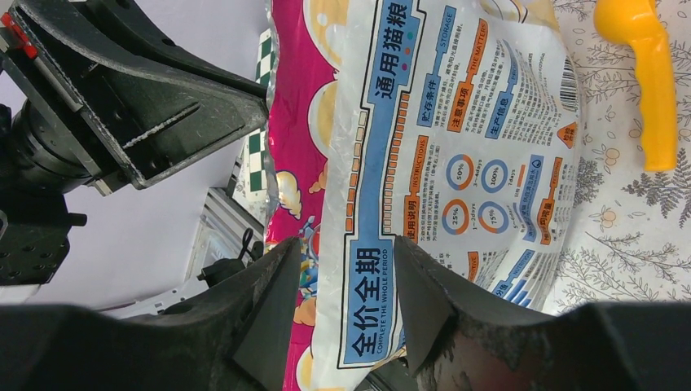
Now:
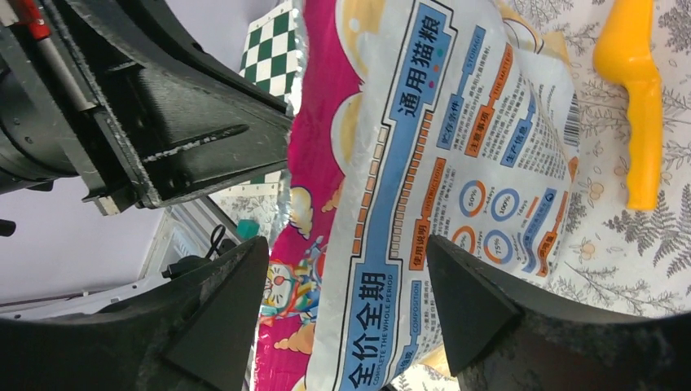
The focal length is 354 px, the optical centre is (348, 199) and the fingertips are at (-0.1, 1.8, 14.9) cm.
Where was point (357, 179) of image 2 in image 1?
[342, 161]
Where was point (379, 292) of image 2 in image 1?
[375, 266]
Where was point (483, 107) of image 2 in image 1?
[462, 84]
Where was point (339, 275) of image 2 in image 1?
[335, 252]
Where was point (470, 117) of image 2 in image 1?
[449, 94]
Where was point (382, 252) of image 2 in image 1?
[375, 228]
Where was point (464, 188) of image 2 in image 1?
[450, 163]
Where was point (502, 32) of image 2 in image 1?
[475, 8]
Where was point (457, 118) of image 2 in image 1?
[435, 96]
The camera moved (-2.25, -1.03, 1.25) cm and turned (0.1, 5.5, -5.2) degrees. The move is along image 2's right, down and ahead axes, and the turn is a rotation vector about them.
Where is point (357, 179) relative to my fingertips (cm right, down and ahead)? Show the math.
Same point in image 1: (342, 161)
Lens distortion: small
Without the rotation = (342, 161) rotated by (-0.1, -5.5, 5.2) degrees = (311, 159)
Parallax in x = 311 - 357 = -46 px
Pixels from centre = 311 - 348 = -37 px
Depth = (focal length · move right - pixels from centre · move ahead) / parallax = (354 · (-2.25) - (-37) · 1.25) / (-46) = (-796.5 - (-46.25)) / (-46) = -750.25 / (-46) = 16.3 cm
Right of the camera = (x - centre x) · depth / focal length = (357 - 348) · 16.3 / 354 = 0.4 cm
Down from the camera = (y - centre y) · depth / focal length = (179 - 199) · 16.3 / 354 = -0.9 cm
From the fingertips = (right, down, depth) - fingertips = (0.4, -0.9, 16.3) - (-0.1, 1.8, 14.9) = (0.5, -2.7, 1.4) cm
Is that point where the fingertips would close? no
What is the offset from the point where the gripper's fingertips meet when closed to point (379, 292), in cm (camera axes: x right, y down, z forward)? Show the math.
Same point in image 1: (375, 266)
Lens distortion: small
Without the rotation = (375, 266) rotated by (-0.1, -5.5, 5.2) degrees = (335, 267)
Parallax in x = 335 - 379 = -44 px
Pixels from centre = 335 - 348 = -13 px
Depth = (focal length · move right - pixels from centre · move ahead) / parallax = (354 · (-2.25) - (-13) · 1.25) / (-44) = (-796.5 - (-16.25)) / (-44) = -780.25 / (-44) = 17.7 cm
Right of the camera = (x - centre x) · depth / focal length = (379 - 348) · 17.7 / 354 = 1.5 cm
Down from the camera = (y - centre y) · depth / focal length = (292 - 199) · 17.7 / 354 = 4.6 cm
From the fingertips = (right, down, depth) - fingertips = (1.5, 4.6, 17.7) - (-0.1, 1.8, 14.9) = (1.6, 2.8, 2.8) cm
Is that point where the fingertips would close? no
